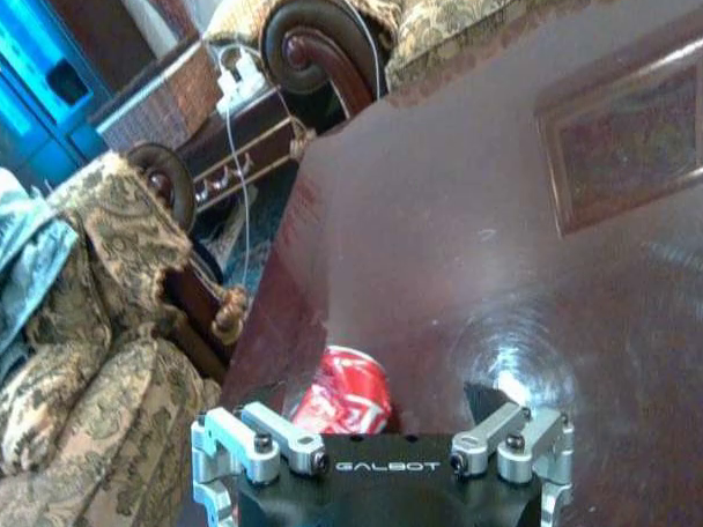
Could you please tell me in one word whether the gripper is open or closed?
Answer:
Open
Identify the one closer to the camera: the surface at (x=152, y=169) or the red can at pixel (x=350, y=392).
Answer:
The red can at pixel (x=350, y=392), I think.
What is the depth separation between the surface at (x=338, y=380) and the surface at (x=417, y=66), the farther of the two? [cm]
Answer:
The gap is 74.3 centimeters.
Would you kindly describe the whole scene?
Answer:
A robot gripper is held over a shiny, dark reddish-brown table with a red can near its jaws. Beside the table is seating with patterned, gold-toned upholstery and dark scrolled wood. A white cable and plugs can be seen in the background.
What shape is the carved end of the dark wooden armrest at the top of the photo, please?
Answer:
A rounded, spiral scroll
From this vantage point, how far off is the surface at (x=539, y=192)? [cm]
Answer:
The camera is 34.7 centimeters from the surface at (x=539, y=192).
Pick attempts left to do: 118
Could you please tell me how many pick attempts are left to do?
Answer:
There are 118 pick attempts left to do.
